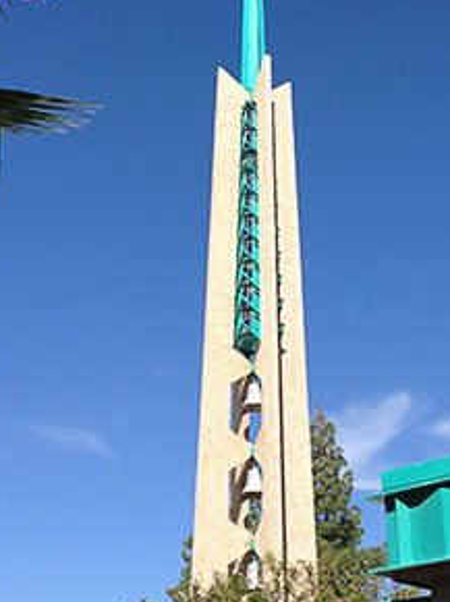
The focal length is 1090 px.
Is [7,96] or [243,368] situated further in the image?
[243,368]

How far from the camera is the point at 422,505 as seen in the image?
34.3ft

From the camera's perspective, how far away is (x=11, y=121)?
8574 mm

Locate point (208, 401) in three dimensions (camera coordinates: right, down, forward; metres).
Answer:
(-0.50, 3.03, 33.50)

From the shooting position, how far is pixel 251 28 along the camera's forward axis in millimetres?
40830

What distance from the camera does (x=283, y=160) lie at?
37.9 meters

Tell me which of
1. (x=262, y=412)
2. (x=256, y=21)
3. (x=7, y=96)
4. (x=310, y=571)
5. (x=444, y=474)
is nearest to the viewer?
(x=7, y=96)

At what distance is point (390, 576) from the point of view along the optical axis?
1049 centimetres

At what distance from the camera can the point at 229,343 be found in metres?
34.4

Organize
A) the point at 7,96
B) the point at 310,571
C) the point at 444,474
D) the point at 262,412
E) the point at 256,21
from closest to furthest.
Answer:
1. the point at 7,96
2. the point at 444,474
3. the point at 310,571
4. the point at 262,412
5. the point at 256,21

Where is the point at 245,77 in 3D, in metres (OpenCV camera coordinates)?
(0.77, -8.27, 39.84)

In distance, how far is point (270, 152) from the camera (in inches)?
1501

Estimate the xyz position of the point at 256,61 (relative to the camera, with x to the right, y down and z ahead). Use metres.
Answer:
(1.16, -8.97, 40.14)

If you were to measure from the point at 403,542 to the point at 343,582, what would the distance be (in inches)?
968

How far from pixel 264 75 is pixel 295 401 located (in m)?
12.7

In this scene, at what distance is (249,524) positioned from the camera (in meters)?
36.8

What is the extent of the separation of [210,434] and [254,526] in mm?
5790

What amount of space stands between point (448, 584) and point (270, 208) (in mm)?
27069

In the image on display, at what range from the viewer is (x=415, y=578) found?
10442mm

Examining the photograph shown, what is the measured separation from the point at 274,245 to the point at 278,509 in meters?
8.77

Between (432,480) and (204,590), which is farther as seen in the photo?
(204,590)

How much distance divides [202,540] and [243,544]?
1470 millimetres
